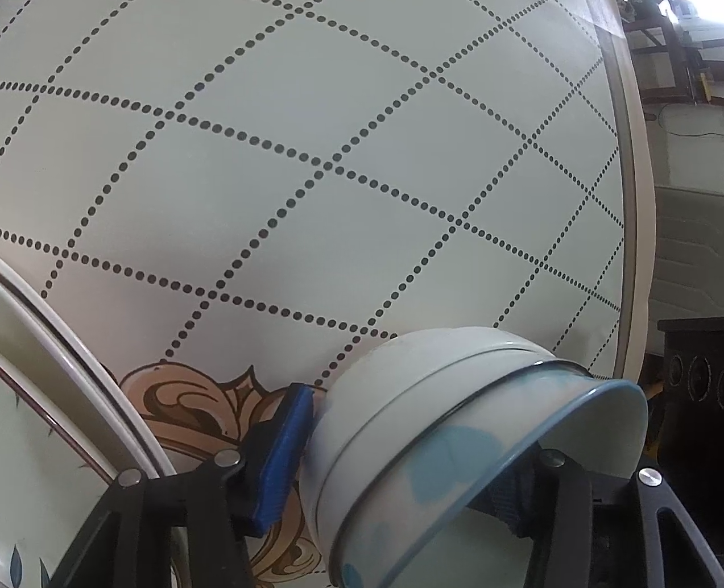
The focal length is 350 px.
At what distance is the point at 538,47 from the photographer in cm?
14.3

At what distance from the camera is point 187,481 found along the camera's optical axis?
7.1 centimetres

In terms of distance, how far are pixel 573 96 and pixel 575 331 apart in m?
0.16

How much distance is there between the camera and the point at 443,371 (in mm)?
97

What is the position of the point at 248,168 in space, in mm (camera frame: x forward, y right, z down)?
(117, -42, -45)

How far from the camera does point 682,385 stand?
0.328 ft

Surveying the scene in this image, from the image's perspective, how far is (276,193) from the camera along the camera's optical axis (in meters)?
0.12

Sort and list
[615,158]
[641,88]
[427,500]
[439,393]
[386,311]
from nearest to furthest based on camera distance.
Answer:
[427,500] < [439,393] < [386,311] < [615,158] < [641,88]

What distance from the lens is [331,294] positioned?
0.14 m

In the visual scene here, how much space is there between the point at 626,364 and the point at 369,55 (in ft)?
1.07

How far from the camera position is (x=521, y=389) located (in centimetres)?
8.0

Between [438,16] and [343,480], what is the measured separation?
0.19 meters

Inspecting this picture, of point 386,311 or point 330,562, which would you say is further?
point 386,311

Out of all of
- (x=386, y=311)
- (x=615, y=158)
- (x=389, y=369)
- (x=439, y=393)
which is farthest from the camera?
(x=615, y=158)

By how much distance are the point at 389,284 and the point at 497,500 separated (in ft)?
0.32

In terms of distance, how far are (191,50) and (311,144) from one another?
63mm

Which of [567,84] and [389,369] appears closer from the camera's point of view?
[389,369]

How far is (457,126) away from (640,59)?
2072mm

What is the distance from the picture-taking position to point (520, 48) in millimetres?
140

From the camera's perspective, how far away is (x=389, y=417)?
0.305 ft

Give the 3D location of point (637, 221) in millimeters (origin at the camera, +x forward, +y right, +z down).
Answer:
(211, 219, -60)

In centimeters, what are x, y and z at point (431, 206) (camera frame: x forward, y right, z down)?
(14.6, 3.0, -3.8)

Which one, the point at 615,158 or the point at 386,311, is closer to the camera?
the point at 386,311
